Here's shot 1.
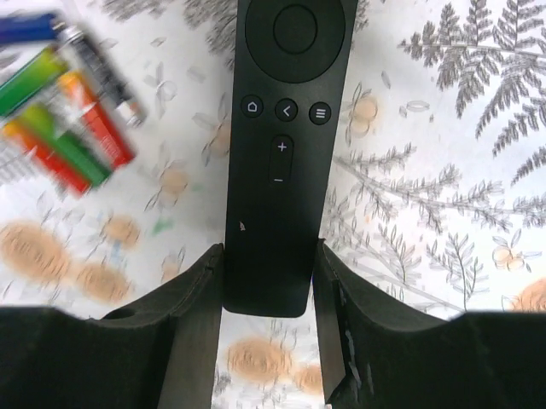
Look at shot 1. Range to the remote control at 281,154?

12.2 centimeters or so.

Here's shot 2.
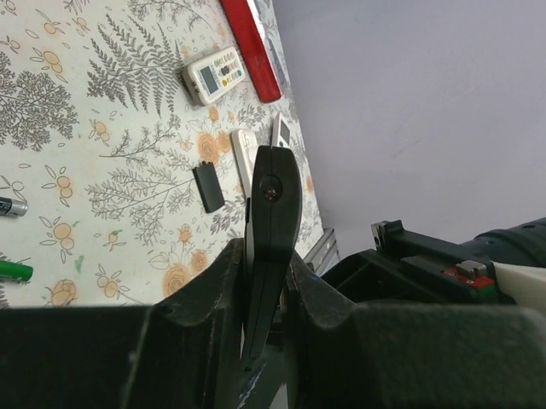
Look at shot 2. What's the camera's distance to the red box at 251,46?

The depth is 52.0 centimeters.

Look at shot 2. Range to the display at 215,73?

Roughly 41.5 centimeters from the viewpoint.

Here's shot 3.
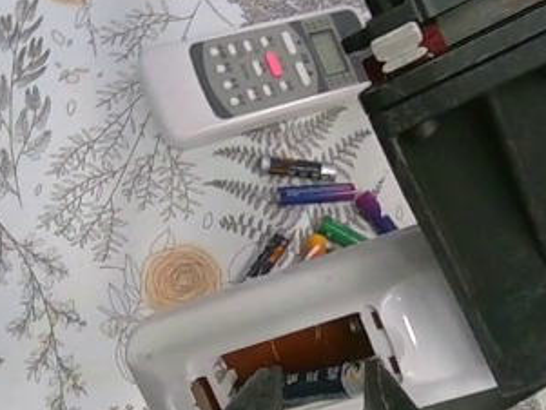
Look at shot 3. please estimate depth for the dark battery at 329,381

The depth is 19.3 centimeters.

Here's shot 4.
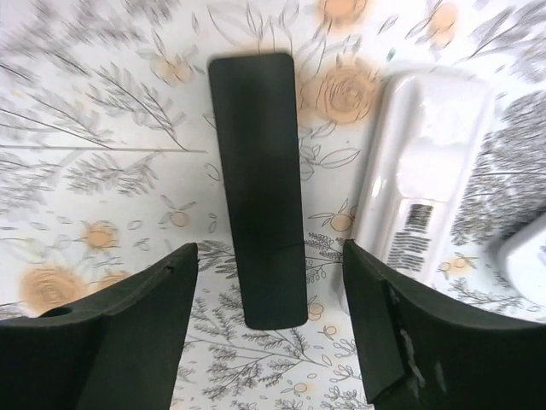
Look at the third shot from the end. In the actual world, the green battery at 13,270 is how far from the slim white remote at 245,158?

About 31.3 centimeters.

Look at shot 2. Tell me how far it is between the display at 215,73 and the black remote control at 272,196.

Somewhere around 37.2 centimeters.

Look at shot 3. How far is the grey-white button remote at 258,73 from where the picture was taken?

39.1 centimeters.

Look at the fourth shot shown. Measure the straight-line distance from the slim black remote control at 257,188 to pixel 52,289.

Around 14.4 centimeters, point to point.

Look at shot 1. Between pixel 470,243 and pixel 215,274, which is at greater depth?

Pixel 470,243.

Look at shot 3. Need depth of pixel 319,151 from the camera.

Roughly 40.5 centimeters from the viewpoint.

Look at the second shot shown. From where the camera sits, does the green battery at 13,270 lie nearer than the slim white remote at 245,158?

Yes.

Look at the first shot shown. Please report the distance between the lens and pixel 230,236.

13.5 centimeters from the camera.

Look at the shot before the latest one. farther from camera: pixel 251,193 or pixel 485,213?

Pixel 251,193 is more distant.

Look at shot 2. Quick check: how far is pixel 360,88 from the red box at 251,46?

Looks like 30.1 centimeters.

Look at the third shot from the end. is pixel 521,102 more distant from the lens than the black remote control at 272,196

Yes.

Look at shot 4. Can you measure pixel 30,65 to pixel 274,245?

Somewhere around 14.7 centimeters.

